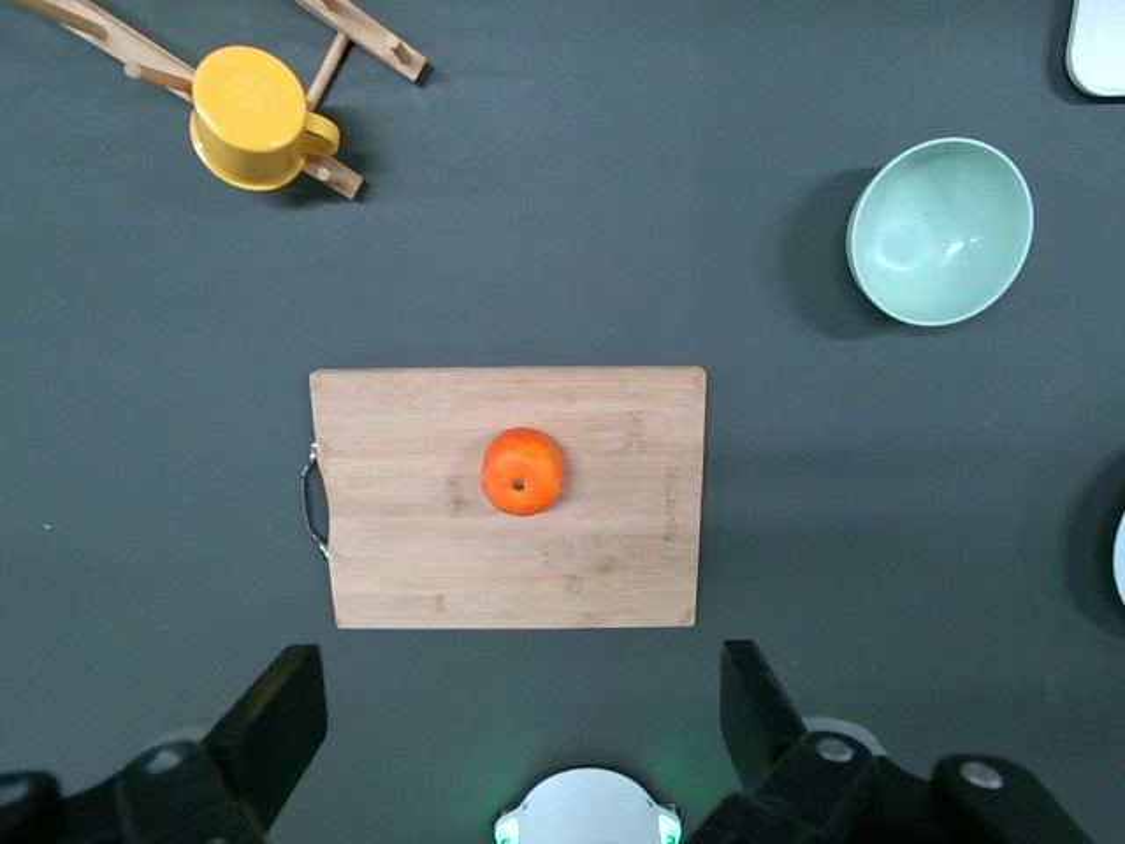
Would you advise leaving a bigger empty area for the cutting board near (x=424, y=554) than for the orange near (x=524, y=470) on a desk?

yes

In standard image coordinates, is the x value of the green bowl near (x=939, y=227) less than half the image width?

no

